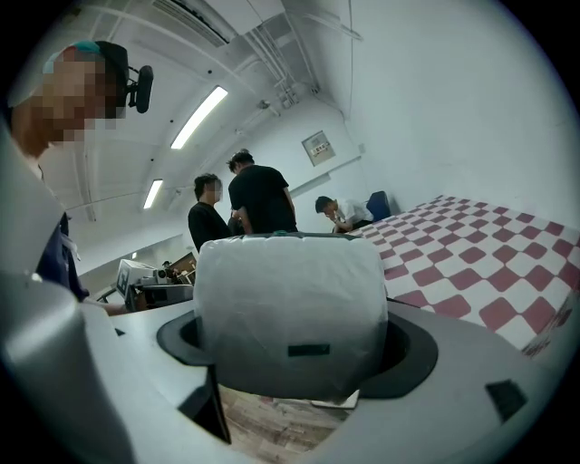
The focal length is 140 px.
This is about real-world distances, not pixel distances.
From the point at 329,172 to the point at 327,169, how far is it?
78 mm

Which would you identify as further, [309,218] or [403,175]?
[309,218]

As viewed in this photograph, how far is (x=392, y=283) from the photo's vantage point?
356mm

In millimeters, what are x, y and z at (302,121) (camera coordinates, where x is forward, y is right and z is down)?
(2249, 243, -2104)

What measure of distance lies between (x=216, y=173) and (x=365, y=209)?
346.0 centimetres

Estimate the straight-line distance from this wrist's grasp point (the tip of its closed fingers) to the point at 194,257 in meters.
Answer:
5.603

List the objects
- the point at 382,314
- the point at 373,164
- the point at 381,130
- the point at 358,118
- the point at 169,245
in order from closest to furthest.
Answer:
the point at 382,314
the point at 381,130
the point at 358,118
the point at 373,164
the point at 169,245

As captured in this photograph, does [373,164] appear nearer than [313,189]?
Yes

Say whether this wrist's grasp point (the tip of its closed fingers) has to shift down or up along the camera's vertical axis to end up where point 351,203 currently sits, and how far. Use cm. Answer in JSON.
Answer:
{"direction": "up", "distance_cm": 39.0}

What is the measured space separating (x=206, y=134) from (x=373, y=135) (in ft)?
9.732

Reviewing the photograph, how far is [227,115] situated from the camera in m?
2.010

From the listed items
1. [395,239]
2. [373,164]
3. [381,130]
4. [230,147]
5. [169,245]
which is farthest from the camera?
[169,245]

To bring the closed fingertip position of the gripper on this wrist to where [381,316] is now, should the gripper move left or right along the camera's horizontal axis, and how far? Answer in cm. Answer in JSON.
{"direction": "right", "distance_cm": 5.7}

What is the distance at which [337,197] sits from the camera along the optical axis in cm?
255.2

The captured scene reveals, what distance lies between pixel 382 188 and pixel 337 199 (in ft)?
3.046

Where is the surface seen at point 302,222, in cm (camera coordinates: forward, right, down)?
(292.6, 26.9, -16.0)

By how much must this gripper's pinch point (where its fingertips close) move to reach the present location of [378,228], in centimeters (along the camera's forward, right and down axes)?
(68.8, 58.0, -6.0)

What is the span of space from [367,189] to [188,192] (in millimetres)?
4794

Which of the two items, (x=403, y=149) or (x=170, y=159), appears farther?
(x=170, y=159)

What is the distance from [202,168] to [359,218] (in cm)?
360.9

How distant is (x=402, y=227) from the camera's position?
0.636 m

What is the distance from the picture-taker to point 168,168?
2360mm

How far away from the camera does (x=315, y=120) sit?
2.173 meters

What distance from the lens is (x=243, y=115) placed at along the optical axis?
2.173 metres

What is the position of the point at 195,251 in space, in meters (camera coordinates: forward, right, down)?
(4.245, -3.338, 0.765)

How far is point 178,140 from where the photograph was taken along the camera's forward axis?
1453mm

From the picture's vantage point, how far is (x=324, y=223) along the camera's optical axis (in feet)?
9.170
